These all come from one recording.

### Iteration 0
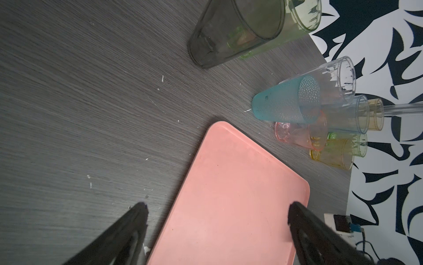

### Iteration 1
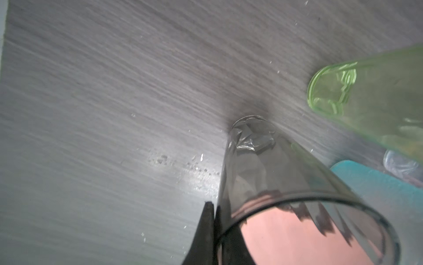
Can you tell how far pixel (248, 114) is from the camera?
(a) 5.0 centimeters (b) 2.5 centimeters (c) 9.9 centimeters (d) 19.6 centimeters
(d) 19.6 centimeters
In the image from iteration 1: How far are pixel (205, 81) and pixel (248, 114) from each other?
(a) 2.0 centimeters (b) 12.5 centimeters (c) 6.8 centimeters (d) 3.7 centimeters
(c) 6.8 centimeters
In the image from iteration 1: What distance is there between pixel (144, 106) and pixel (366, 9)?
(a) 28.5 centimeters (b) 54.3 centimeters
(a) 28.5 centimeters
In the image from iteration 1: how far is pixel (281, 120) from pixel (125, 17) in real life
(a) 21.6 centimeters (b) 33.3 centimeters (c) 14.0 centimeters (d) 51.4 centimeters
(a) 21.6 centimeters
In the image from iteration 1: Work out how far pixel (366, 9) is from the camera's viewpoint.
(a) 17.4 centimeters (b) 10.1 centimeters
(a) 17.4 centimeters
